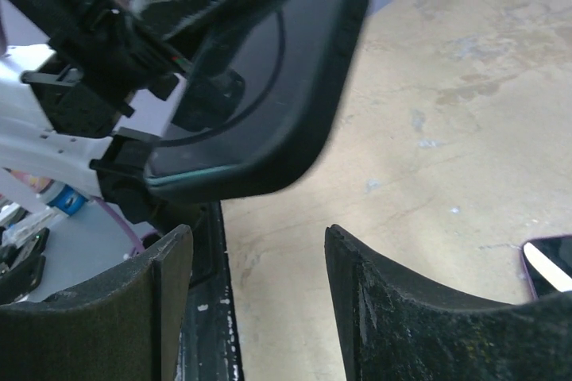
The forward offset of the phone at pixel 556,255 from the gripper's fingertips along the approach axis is 1.1 in.
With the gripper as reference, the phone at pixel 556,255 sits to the right.
